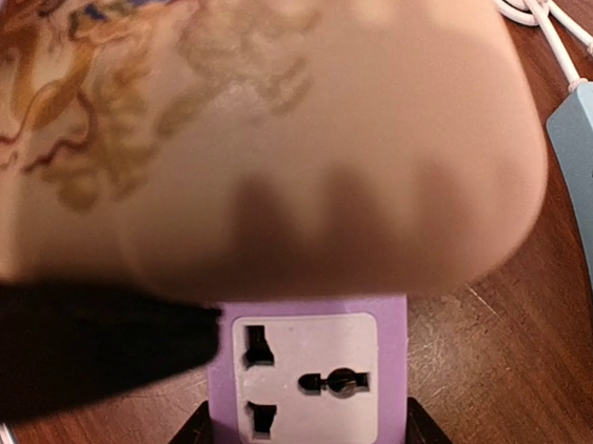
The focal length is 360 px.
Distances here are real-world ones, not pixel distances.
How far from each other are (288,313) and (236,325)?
1.3cm

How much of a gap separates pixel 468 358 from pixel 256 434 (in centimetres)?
8.6

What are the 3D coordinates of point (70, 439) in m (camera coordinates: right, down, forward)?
(-0.110, 0.105, 0.126)

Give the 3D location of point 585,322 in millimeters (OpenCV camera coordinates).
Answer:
(123, 42, 113)

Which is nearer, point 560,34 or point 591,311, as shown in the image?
point 591,311

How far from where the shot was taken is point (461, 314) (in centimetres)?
12.4

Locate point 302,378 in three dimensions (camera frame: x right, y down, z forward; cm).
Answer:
(0.1, 3.8, 8.1)

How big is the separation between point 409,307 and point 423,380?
0.094 feet

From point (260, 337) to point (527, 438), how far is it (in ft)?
0.39

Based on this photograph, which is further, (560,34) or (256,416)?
(560,34)

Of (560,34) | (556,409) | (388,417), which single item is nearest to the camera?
(388,417)

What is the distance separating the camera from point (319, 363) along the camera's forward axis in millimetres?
81

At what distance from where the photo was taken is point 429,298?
5.01 inches

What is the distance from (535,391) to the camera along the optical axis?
110 mm

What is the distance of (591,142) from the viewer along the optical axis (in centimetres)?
10.9

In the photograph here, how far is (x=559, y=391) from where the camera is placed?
4.23 inches

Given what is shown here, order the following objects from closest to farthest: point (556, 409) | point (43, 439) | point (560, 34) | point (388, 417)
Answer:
1. point (388, 417)
2. point (556, 409)
3. point (43, 439)
4. point (560, 34)

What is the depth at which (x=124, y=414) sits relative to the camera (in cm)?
12.8

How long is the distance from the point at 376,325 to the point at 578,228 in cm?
11.7

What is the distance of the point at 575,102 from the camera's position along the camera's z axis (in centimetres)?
11.4

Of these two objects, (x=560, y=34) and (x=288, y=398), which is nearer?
(x=288, y=398)

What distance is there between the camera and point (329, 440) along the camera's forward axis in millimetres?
75
